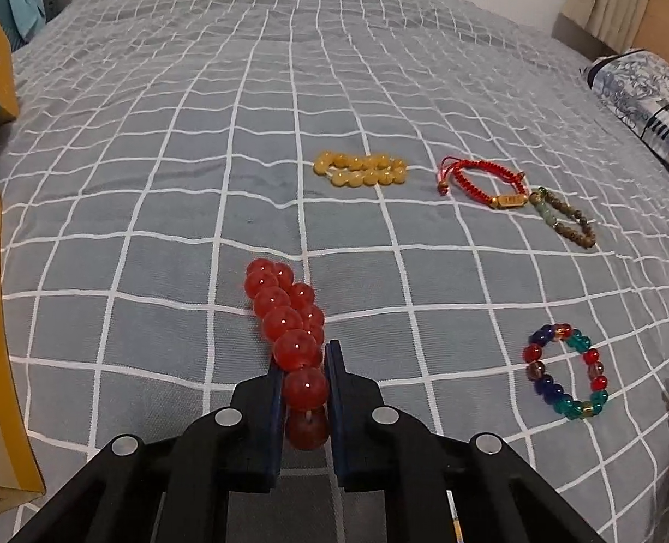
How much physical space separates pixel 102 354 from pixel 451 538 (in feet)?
0.460

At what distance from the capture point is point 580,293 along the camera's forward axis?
0.619 ft

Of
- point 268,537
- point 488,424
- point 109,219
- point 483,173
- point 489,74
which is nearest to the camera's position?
point 268,537

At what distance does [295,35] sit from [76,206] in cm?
46.4

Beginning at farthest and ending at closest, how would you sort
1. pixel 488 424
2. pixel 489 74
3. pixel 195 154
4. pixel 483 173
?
pixel 489 74
pixel 483 173
pixel 195 154
pixel 488 424

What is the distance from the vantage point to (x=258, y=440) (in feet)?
0.231

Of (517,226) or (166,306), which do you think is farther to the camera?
(517,226)

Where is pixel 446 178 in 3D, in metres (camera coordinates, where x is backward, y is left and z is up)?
(-0.216, -0.078, 0.064)

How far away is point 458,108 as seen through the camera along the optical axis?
0.317 meters

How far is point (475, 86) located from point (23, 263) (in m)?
0.549

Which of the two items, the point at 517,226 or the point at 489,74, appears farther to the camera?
the point at 489,74

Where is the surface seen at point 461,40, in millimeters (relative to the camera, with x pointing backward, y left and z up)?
(-612, -312, 541)

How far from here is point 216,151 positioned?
203 millimetres

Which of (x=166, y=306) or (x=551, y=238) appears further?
(x=551, y=238)

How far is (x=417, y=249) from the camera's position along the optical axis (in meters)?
0.182

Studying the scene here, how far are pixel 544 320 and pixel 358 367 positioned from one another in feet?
0.395

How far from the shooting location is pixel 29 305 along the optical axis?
11.9cm

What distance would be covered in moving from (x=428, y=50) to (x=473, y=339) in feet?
1.836

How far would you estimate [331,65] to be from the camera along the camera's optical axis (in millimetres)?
356

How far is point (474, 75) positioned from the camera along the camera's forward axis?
17.85 inches

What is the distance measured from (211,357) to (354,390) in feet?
0.230

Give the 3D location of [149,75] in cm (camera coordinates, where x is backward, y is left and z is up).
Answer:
(-29.0, 20.3, 22.5)

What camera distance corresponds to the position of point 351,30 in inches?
19.51
